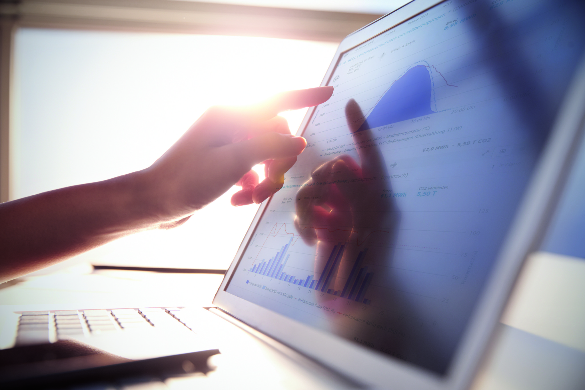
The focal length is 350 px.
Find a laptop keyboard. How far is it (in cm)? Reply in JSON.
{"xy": [96, 323], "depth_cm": 27.5}
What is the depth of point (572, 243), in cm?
18.1
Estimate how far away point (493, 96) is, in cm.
23.2
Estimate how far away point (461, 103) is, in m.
0.25
